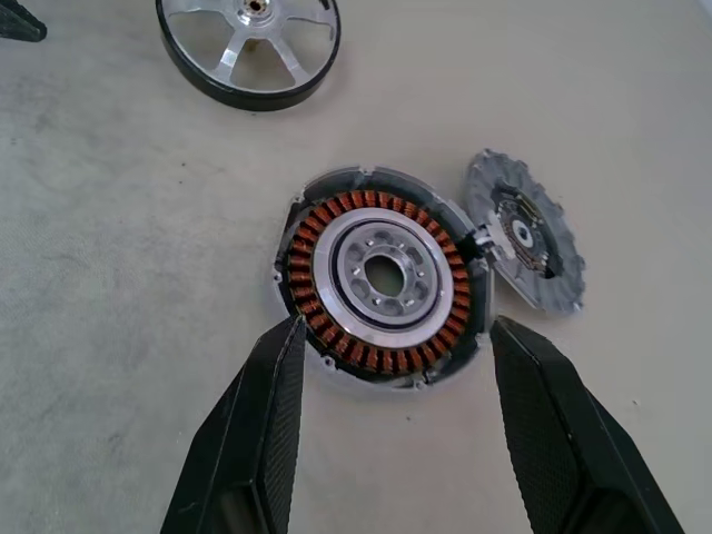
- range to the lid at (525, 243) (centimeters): 21.8
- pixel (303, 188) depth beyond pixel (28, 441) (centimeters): 5.9
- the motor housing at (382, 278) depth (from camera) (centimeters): 18.3
